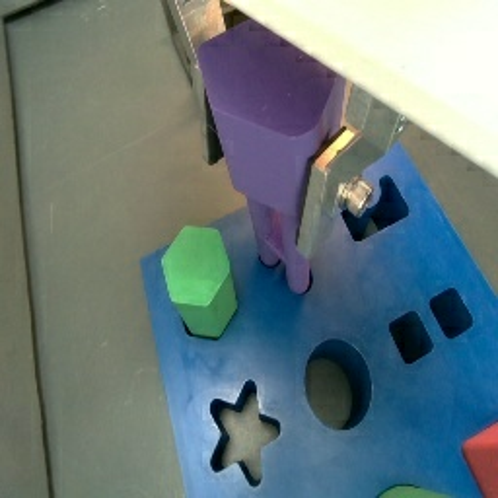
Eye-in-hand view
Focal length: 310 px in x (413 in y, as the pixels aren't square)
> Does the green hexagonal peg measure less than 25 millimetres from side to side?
No.
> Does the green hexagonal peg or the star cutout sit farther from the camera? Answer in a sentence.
Measured from the camera, the farther of the green hexagonal peg and the star cutout is the star cutout.
